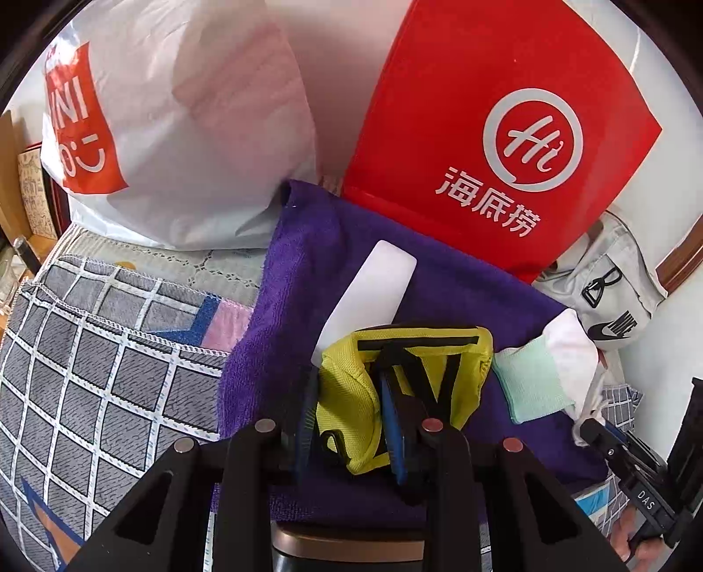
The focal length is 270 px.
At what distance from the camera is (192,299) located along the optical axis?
16.7 centimetres

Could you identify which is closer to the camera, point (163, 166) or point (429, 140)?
point (163, 166)

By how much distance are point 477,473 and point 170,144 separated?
0.569 feet

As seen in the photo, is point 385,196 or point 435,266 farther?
point 435,266

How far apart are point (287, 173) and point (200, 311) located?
0.11 m

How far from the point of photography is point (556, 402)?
0.539 feet

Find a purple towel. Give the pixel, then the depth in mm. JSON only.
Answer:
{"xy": [307, 272], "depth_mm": 166}

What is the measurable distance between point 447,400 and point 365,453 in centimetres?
5.5

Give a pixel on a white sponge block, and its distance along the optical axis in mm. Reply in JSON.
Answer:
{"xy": [374, 290], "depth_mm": 147}

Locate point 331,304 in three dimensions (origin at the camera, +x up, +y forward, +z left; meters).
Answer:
(0.001, 0.179, 0.011)

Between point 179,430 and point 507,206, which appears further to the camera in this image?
point 507,206

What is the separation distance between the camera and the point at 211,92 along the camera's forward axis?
0.08 metres

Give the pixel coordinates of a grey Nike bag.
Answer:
[615,300]

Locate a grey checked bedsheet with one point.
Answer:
[88, 374]

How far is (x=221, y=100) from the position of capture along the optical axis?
8.5 cm

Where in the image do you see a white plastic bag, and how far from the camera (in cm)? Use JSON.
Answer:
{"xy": [176, 131], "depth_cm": 8.1}

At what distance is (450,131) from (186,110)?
0.514ft

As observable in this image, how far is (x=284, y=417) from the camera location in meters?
0.08

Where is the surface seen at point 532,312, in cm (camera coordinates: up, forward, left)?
(-0.7, 24.5, -20.2)

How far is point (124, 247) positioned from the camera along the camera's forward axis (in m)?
0.16

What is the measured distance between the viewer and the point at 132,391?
4.87 inches

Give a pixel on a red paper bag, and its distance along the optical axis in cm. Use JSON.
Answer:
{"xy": [497, 131], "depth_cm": 13.3}

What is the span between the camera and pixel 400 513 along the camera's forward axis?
10.4 cm
